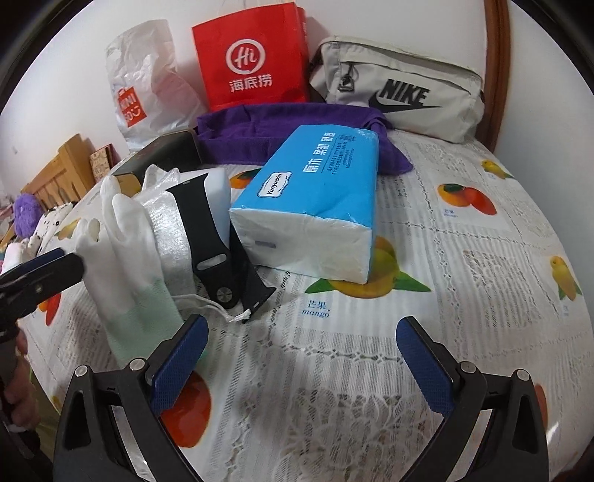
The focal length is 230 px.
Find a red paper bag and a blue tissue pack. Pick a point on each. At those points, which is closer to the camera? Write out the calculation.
Red paper bag: at (253, 63), depth ≈ 34.6 cm
Blue tissue pack: at (316, 208), depth ≈ 12.5 cm
Compare the depths: 12.5 < 34.6
Closer to the camera: blue tissue pack
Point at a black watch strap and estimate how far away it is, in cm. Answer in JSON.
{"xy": [208, 237], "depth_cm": 14.3}
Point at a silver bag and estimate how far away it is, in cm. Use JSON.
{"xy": [171, 237], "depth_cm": 14.3}
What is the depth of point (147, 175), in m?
0.161
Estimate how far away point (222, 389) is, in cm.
11.2
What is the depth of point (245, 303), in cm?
14.6
